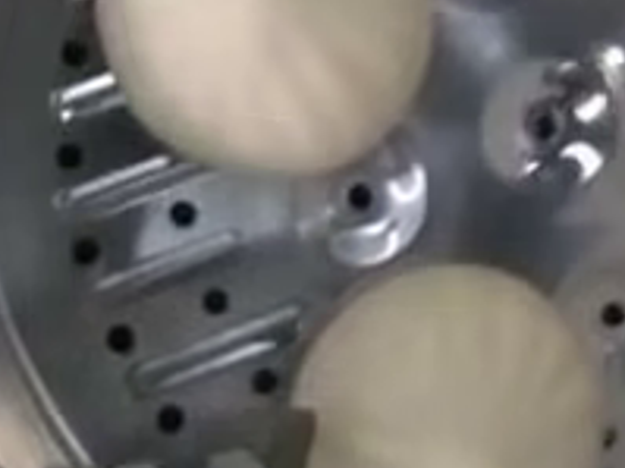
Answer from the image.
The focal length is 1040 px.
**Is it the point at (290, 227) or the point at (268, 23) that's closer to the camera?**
The point at (268, 23), by the look of it.

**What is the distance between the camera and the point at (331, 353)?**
Looks like 25.0 cm.

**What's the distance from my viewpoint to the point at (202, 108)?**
The camera is 22.2 cm from the point at (202, 108).

